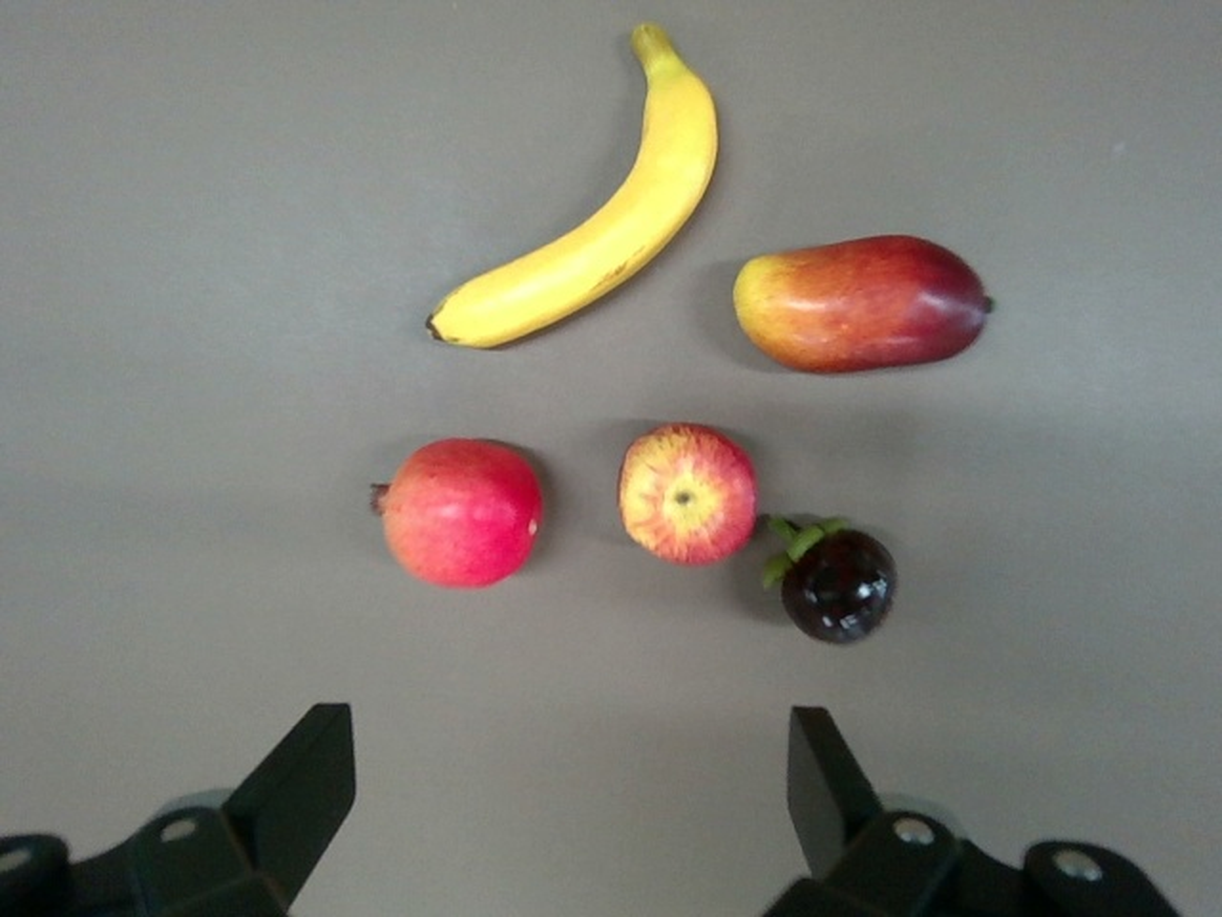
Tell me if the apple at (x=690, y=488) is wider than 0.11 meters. no
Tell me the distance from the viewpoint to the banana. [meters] 0.364 meters
